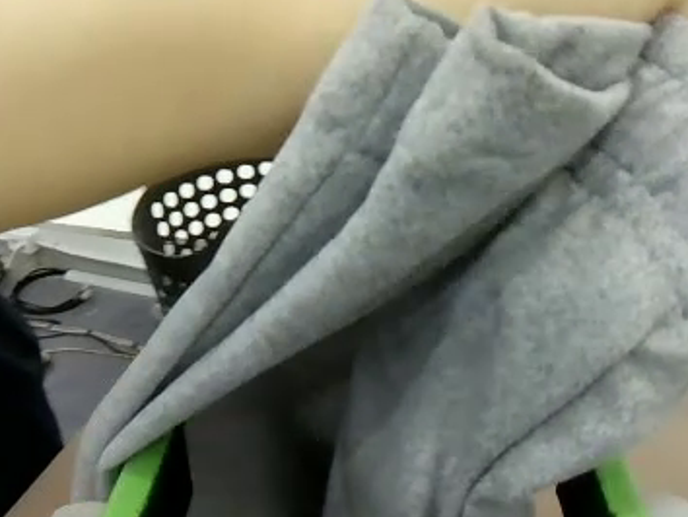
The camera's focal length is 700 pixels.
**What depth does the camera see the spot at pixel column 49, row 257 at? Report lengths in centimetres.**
231 cm.

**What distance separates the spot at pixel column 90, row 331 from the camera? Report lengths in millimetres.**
2104 mm, roughly.

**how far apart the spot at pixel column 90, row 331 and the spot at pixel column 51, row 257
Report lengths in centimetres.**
approx 39 cm

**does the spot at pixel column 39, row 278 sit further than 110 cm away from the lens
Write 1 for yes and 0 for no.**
1

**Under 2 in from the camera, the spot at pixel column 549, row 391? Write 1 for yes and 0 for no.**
0

